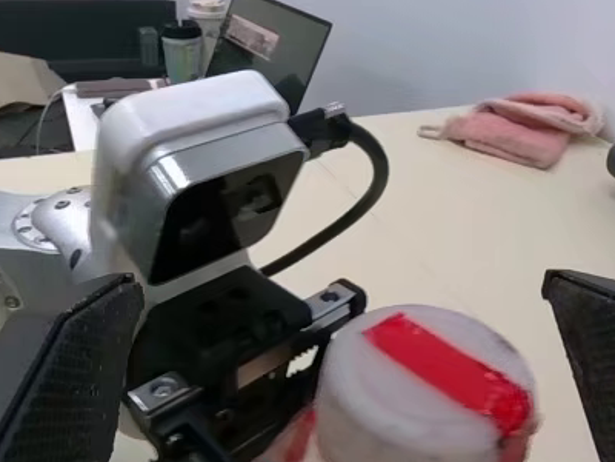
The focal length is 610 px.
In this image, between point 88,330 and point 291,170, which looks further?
point 291,170

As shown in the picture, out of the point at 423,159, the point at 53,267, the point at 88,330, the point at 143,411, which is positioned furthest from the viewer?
the point at 423,159

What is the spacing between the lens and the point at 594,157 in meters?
0.739

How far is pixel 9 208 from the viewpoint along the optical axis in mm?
227

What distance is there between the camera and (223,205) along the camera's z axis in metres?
0.148

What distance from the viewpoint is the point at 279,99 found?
153 mm

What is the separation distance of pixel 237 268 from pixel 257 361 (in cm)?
3.8

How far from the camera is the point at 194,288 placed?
7.21 inches

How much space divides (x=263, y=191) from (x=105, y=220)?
0.048 m

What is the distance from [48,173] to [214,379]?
21.02 inches

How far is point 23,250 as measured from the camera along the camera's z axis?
204 millimetres

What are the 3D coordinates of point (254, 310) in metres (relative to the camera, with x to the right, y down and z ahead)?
(-0.016, 0.023, 0.176)

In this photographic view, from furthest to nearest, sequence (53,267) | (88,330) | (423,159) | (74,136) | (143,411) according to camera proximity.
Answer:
(74,136)
(423,159)
(53,267)
(143,411)
(88,330)

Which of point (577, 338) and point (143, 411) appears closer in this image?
point (577, 338)

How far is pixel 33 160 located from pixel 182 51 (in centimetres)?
62.7

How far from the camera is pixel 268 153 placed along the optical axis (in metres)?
0.144

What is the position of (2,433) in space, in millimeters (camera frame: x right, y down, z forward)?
(-31, 20, 59)

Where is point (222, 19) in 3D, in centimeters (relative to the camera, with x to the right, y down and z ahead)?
(-17.4, -42.9, 122.5)

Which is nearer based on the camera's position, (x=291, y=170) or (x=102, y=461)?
(x=102, y=461)

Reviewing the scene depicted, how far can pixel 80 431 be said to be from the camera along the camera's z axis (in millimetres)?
74

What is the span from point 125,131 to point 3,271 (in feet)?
0.334

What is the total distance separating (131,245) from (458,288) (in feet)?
1.216

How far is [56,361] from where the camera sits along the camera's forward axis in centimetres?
7.0
